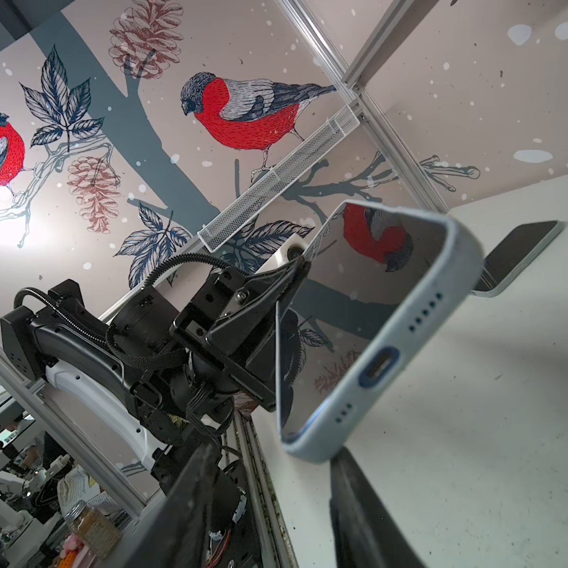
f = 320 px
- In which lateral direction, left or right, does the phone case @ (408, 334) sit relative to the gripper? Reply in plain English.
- Aligning the TCP with the phone case @ (408, 334) requires a shift to the right.
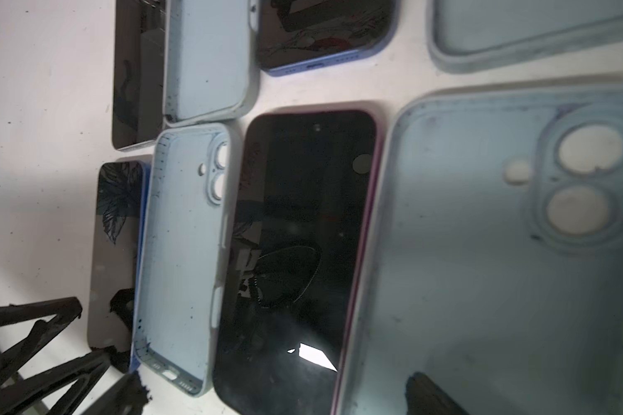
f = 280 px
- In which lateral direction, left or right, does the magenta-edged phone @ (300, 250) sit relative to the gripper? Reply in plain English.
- Aligning the TCP with the magenta-edged phone @ (300, 250) requires a shift to the right.
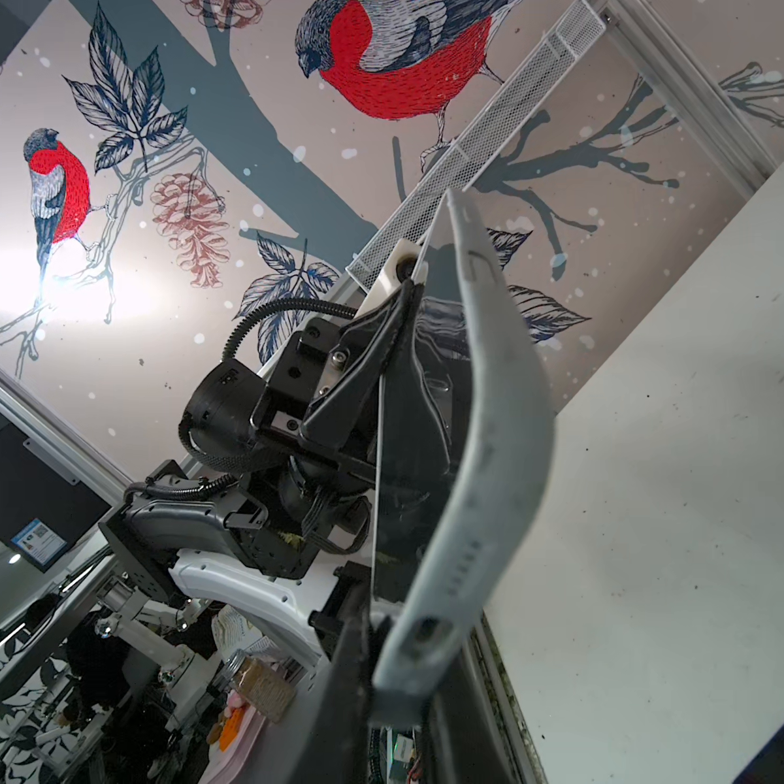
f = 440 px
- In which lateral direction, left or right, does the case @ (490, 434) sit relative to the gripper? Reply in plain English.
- Aligning the TCP with the case @ (490, 434) requires a shift to the right.
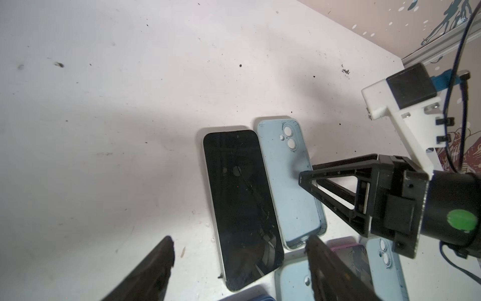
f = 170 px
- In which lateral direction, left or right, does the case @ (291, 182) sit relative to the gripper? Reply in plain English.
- Aligning the TCP with the case @ (291, 182) requires a shift to the right.
